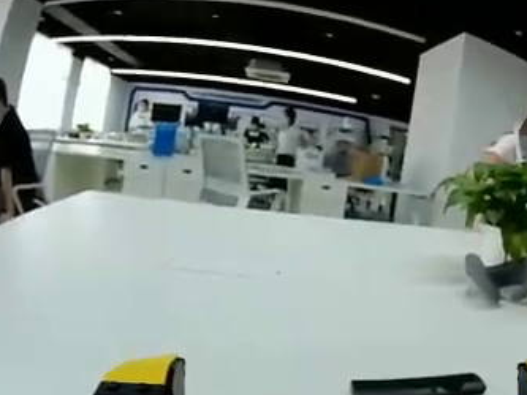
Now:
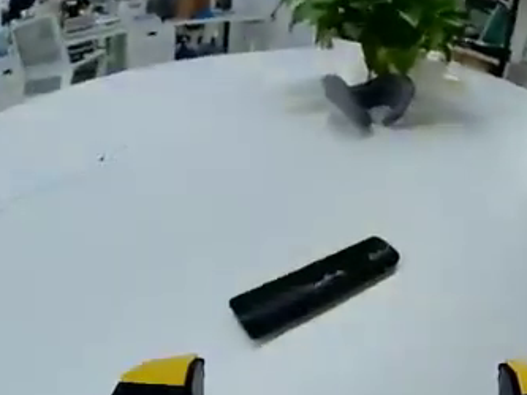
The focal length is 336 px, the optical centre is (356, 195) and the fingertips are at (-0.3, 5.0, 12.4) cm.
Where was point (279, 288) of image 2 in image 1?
[391, 384]
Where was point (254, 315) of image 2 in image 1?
out of view
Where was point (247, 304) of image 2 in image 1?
[364, 387]
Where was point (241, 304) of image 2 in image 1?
[360, 385]
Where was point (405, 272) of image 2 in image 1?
out of view
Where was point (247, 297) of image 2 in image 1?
[366, 383]
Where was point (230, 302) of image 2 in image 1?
[352, 382]
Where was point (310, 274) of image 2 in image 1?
[417, 383]
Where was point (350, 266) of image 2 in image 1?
[448, 386]
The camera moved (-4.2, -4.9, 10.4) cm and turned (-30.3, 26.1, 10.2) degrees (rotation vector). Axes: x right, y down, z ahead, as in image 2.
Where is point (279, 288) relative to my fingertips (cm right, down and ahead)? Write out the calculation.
Match in image 1: (391, 384)
Lens distortion: too large to triangulate
Depth ≈ 24.2 cm
Right of the camera ≈ -5.8 cm
Down from the camera ≈ 7.0 cm
Offset = (right, down, depth) - fingertips = (-5.8, 7.0, 24.2) - (-0.3, 5.0, 12.4) = (-5.5, 2.0, 11.8) cm
Between the fingers? no
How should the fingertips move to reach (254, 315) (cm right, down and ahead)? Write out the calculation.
Match in image 1: out of view, so can't triangulate
Depth ≈ 21.7 cm
Right of the camera ≈ -7.2 cm
Down from the camera ≈ 8.4 cm
Offset = (right, down, depth) - fingertips = (-7.2, 8.4, 21.7) - (-0.3, 5.0, 12.4) = (-6.9, 3.4, 9.3) cm
Between the fingers? no
